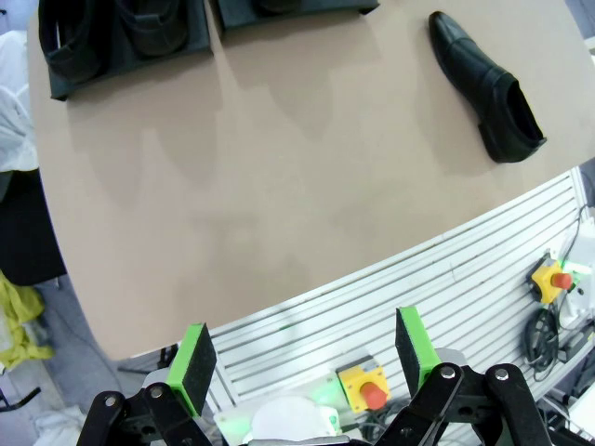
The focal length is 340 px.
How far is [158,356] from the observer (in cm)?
126.0

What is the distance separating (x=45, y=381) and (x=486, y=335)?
5.877ft

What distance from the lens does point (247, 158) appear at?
1.372 feet

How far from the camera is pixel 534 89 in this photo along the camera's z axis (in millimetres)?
501

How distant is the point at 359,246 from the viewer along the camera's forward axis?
444 millimetres

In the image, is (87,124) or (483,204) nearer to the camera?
(87,124)

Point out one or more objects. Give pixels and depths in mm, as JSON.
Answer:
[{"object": "shoe", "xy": [489, 87], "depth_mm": 400}]

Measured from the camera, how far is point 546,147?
0.506 meters

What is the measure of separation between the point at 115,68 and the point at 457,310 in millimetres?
718

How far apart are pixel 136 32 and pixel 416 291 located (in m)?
0.601

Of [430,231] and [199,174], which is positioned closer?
[199,174]

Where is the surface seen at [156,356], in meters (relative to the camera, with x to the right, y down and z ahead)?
(-0.599, 0.531, 1.260)

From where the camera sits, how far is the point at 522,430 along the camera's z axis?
0.064 metres

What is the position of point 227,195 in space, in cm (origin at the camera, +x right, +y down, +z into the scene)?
(-9.1, -4.3, 41.5)

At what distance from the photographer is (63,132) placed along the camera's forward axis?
37.4cm

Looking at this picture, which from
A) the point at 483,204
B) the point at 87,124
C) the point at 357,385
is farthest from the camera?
the point at 357,385

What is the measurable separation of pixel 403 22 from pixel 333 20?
0.391 feet

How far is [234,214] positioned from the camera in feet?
1.368
